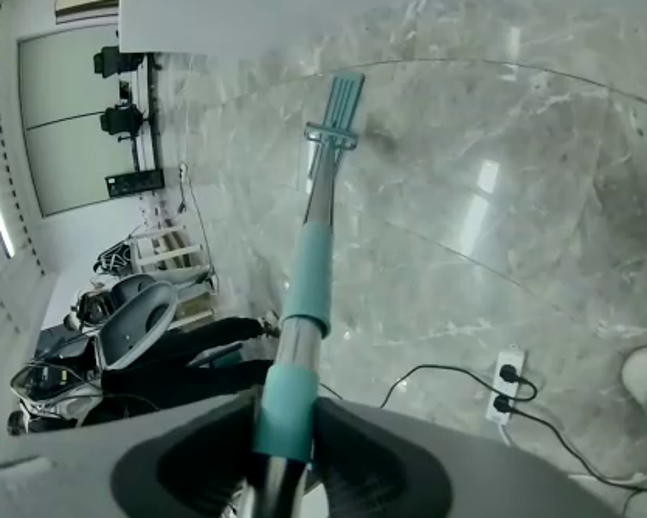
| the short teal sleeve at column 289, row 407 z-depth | 94 millimetres |
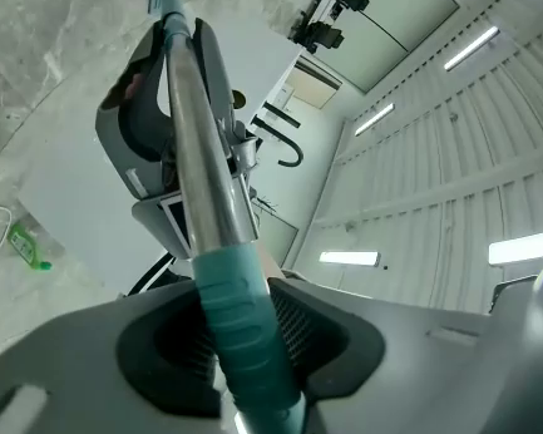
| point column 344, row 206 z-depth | 3925 millimetres |
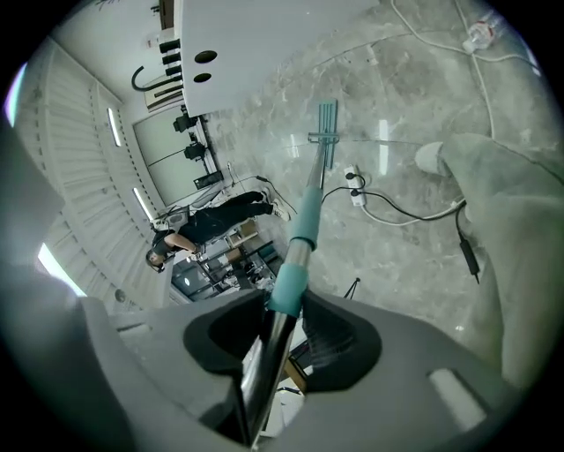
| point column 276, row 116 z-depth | 862 millimetres |
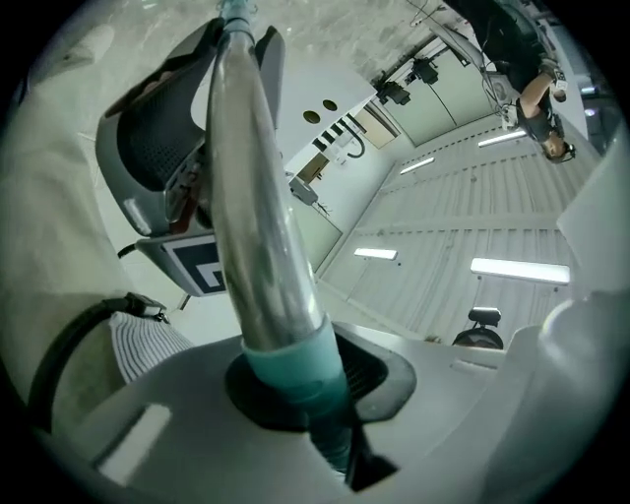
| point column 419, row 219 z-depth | 2912 millimetres |
